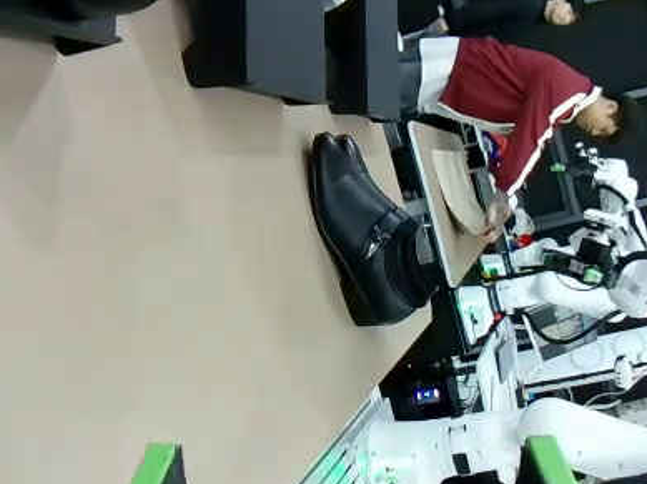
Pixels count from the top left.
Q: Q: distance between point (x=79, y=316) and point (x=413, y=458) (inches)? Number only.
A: 31.1
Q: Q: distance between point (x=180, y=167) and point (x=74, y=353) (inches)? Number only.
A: 8.5
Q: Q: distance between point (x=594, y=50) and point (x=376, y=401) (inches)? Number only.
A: 171.4
